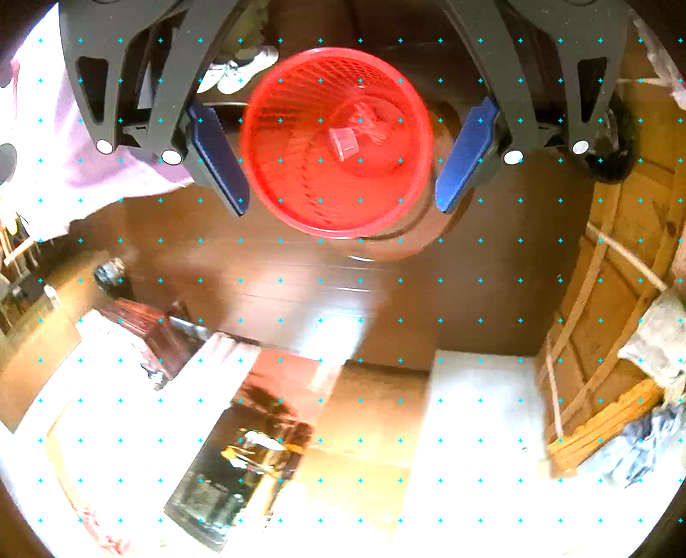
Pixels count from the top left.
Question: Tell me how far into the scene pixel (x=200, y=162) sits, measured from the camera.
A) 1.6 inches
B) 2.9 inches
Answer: B

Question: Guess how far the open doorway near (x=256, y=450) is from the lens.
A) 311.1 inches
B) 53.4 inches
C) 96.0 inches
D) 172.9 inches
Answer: C

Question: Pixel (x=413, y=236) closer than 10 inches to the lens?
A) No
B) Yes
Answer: A

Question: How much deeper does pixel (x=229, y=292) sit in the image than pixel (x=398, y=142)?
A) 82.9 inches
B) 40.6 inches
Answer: B

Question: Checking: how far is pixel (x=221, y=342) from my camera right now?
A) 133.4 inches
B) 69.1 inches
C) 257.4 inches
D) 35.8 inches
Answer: B

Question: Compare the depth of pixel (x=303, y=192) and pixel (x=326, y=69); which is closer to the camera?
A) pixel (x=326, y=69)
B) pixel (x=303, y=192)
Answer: A

